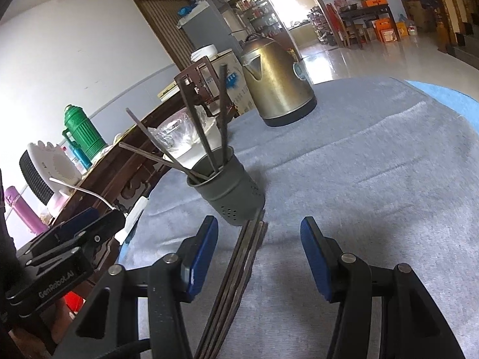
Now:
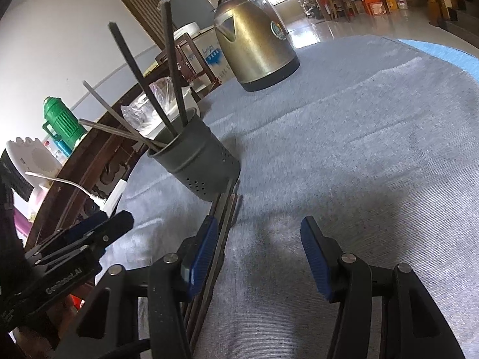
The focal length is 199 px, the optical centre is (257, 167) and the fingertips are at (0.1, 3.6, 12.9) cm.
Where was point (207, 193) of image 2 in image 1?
[237, 219]
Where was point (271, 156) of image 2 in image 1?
[292, 191]
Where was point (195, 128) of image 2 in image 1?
[233, 166]
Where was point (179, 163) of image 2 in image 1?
[217, 194]
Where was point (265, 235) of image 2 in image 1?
[288, 255]
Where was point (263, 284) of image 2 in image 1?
[285, 293]
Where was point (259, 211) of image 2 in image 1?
[282, 236]
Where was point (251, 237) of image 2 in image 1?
[276, 256]
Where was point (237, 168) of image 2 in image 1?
[262, 199]
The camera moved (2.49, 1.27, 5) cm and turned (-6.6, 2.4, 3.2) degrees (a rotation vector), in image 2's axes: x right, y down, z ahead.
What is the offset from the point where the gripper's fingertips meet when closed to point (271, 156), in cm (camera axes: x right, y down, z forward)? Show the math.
Match in image 1: (292, 191)
Lens distortion: too large to triangulate
Depth ≈ 25.6 cm
Right of the camera = (x - centre x) * depth / focal length = (271 - 257) * 25.6 / 199 = 1.8 cm
Down from the camera = (y - centre y) * depth / focal length = (156 - 167) * 25.6 / 199 = -1.4 cm
Offset = (right, down, depth) - fingertips = (1.8, -1.4, 25.6) - (0.1, 3.6, 12.9) = (1.7, -5.0, 12.7) cm
Between the fingers? no
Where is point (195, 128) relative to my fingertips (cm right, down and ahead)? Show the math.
Match in image 1: (233, 166)
Lens distortion: too large to triangulate
Depth ≈ 20.8 cm
Right of the camera ≈ -6.8 cm
Down from the camera ≈ -4.3 cm
Offset = (right, down, depth) - fingertips = (-6.8, -4.3, 20.8) - (0.1, 3.6, 12.9) = (-6.9, -7.9, 7.9) cm
Between the fingers? no
